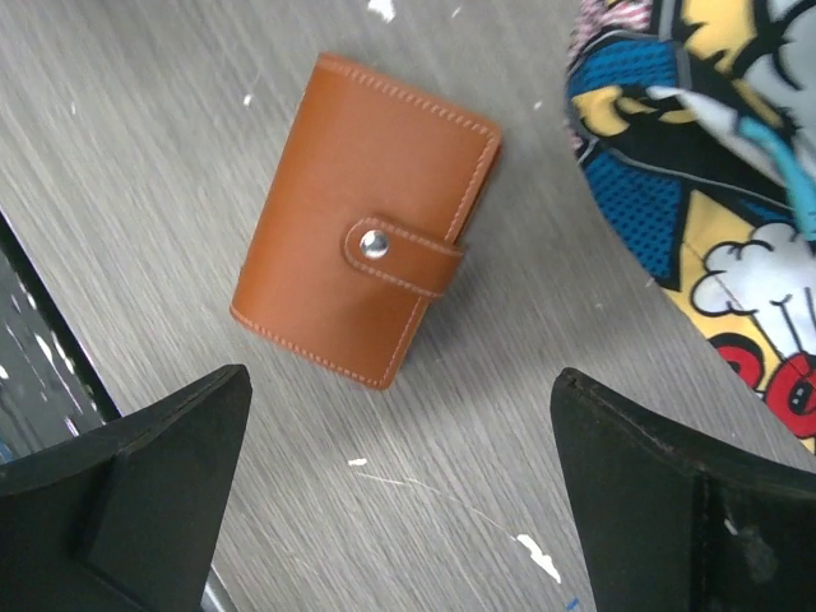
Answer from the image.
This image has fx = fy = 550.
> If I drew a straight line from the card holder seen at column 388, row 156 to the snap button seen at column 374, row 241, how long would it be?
The direct distance between the card holder seen at column 388, row 156 and the snap button seen at column 374, row 241 works out to 30 mm.
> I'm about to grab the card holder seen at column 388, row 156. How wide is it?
The card holder seen at column 388, row 156 is roughly 74 mm across.
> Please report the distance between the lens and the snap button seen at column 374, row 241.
The range from the camera to the snap button seen at column 374, row 241 is 193 mm.
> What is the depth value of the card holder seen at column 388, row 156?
The distance between the camera and the card holder seen at column 388, row 156 comes out to 191 mm.
